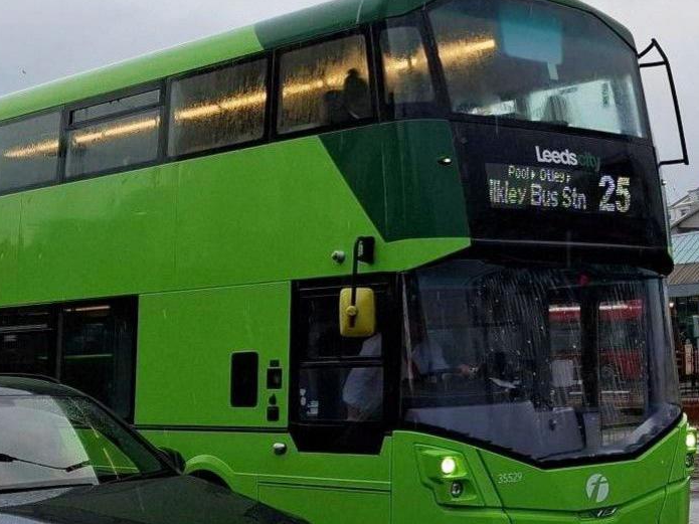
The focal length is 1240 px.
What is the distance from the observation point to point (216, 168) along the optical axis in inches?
368

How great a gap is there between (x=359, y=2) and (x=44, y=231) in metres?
4.01

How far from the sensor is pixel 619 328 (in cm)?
846

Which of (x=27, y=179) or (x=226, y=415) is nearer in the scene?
(x=226, y=415)

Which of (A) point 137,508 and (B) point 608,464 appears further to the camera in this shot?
(B) point 608,464

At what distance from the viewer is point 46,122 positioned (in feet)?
37.5

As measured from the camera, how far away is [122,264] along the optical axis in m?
10.0

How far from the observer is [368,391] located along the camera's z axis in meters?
7.88

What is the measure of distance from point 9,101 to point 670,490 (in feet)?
24.2

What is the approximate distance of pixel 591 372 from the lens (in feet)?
26.8

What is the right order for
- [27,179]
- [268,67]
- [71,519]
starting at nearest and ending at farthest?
[71,519] < [268,67] < [27,179]

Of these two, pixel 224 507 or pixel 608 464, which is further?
pixel 608 464

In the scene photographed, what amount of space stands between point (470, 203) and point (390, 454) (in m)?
1.66

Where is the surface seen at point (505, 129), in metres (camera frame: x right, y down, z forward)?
(1.03, -0.88, 8.16)

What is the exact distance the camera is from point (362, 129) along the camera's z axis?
8.20 metres

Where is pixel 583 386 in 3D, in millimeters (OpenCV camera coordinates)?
(1543, 822, 8081)

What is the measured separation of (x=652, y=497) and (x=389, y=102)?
3.18 m

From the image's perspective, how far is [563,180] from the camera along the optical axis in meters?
8.33

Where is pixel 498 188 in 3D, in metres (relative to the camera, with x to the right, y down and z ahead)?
(0.97, -0.48, 8.00)

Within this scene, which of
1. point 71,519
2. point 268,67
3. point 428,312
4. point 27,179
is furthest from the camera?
point 27,179

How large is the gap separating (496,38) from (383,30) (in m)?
0.83

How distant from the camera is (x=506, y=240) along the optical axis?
26.1ft

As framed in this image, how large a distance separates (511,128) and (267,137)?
1853mm
